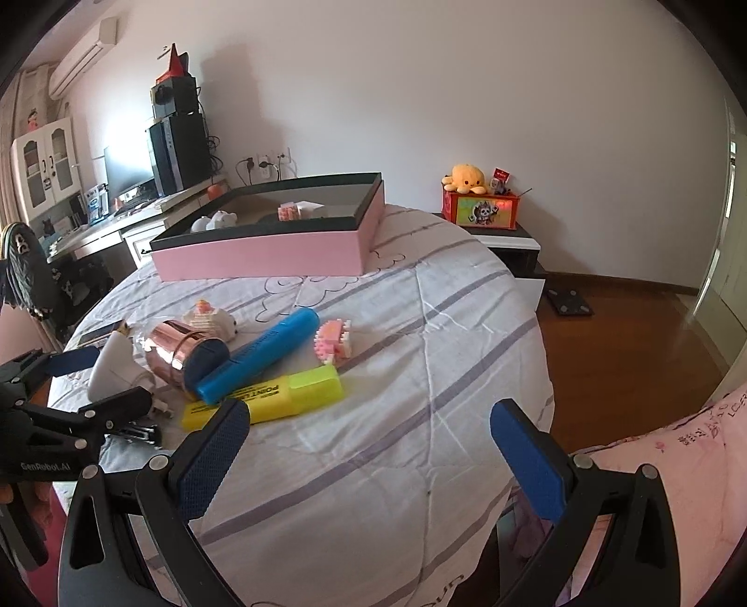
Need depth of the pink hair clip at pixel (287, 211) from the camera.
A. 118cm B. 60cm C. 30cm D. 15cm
C.

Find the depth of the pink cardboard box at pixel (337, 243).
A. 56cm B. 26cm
B.

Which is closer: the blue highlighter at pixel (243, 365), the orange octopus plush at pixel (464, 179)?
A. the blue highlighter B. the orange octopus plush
A.

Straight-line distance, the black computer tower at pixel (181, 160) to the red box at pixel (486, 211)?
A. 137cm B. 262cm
A.

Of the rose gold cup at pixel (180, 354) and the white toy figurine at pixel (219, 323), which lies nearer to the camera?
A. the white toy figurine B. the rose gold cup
B.

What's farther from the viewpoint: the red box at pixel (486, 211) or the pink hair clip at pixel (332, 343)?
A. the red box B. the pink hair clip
A.

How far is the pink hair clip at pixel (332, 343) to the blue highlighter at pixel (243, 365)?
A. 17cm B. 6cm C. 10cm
B.

